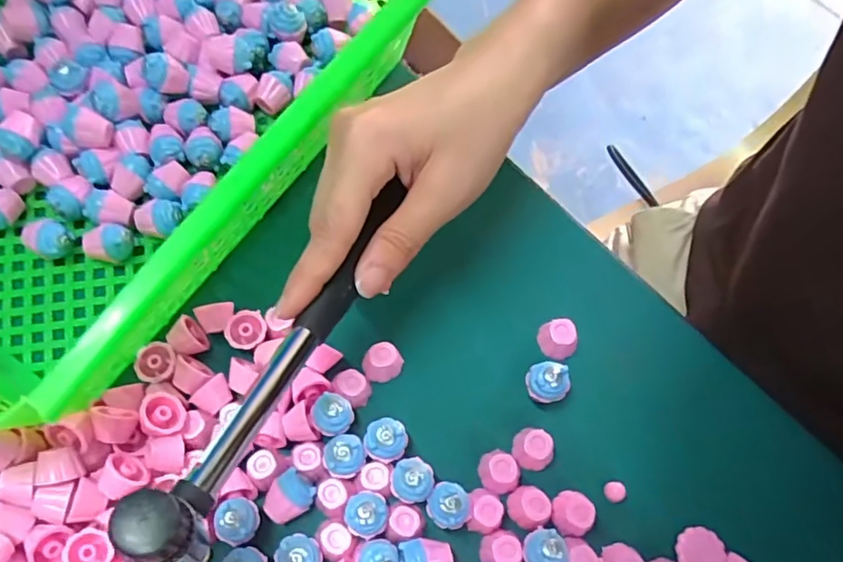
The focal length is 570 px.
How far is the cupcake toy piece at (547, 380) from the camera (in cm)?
28.9
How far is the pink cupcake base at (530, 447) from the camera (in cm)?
28.4
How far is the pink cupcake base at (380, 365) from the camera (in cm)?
29.4
